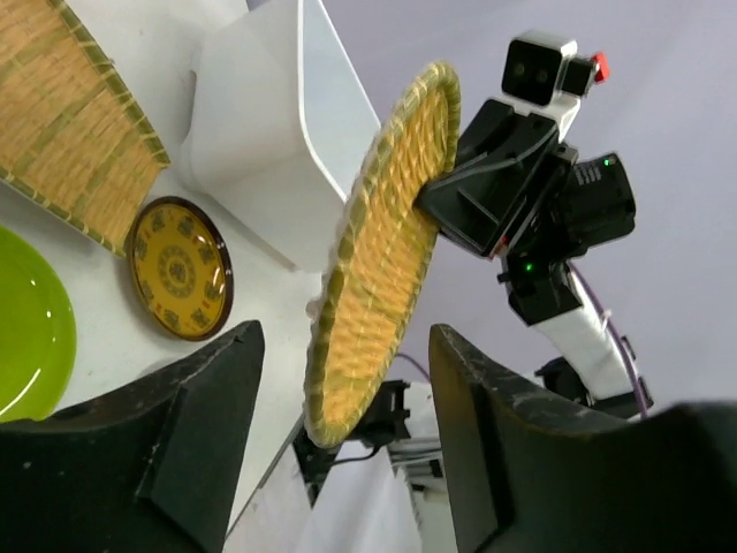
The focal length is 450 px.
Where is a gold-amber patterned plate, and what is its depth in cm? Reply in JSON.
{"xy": [177, 256], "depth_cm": 47.0}
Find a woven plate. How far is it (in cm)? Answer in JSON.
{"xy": [372, 282], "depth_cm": 22.2}
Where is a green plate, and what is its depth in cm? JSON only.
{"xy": [37, 317], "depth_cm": 31.1}
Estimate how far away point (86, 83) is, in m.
0.377
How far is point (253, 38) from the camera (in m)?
0.507
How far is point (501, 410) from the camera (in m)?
0.075
